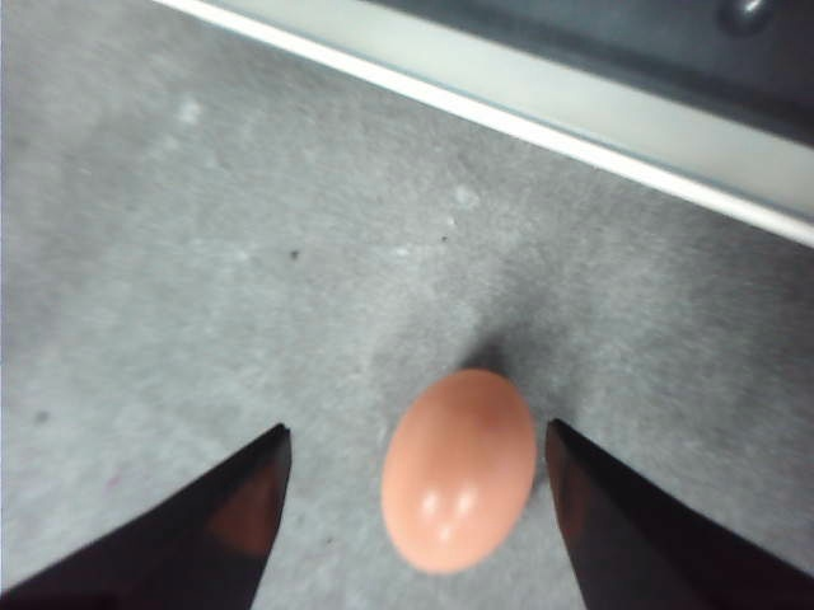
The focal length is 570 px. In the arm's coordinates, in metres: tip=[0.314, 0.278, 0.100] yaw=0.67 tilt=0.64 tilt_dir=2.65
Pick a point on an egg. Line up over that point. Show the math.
Egg: at (458, 468)
Going straight down, the gripper lands at: (457, 438)
Offset right in the image ≈ 0.000 m
Offset up in the image ≈ -0.008 m
Image right, in the arm's axes = (cos(yaw), sin(yaw)) = (cos(0.67), sin(0.67)) = (0.784, 0.621)
Image up, in the arm's axes = (-sin(yaw), cos(yaw)) = (-0.621, 0.784)
Move = offset right × image right + offset up × image up = 0.000 × (0.784, 0.621) + (-0.008) × (-0.621, 0.784) = (0.005, -0.006) m
New position = tip + move = (0.314, 0.278) + (0.005, -0.006) = (0.319, 0.272) m
Distance to move = √(0.005² + (-0.006)²) = 0.008 m
Lined up before moving (within 0.02 m)? 0.008 < 0.02, so yes
